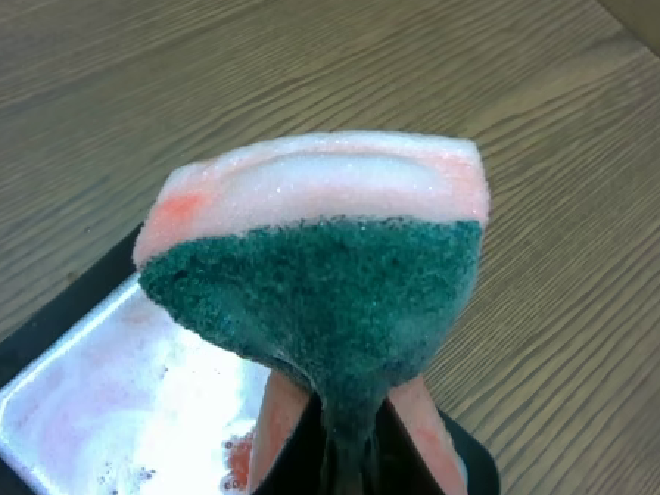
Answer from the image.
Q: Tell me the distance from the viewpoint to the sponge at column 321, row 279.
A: Somewhere near 7.5 centimetres.
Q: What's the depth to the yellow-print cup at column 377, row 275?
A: This photo doesn't show any yellow-print cup.
